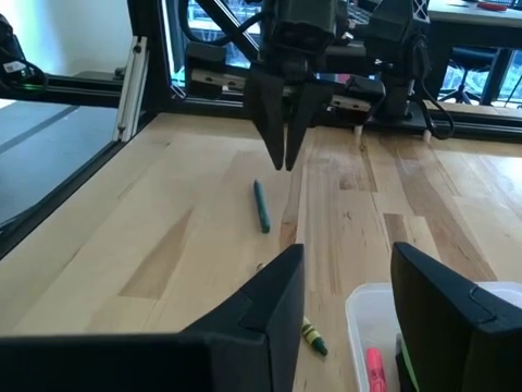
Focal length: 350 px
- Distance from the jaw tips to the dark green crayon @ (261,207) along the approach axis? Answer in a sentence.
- Counting only the direction the gripper points, the dark green crayon @ (261,207) is ahead of the jaw tips by 22.7 centimetres.
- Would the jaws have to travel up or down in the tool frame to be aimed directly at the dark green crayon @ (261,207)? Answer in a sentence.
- In the gripper frame, the vertical direction toward the dark green crayon @ (261,207) is down.
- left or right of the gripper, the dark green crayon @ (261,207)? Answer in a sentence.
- The side of the gripper that the dark green crayon @ (261,207) is on is the left.
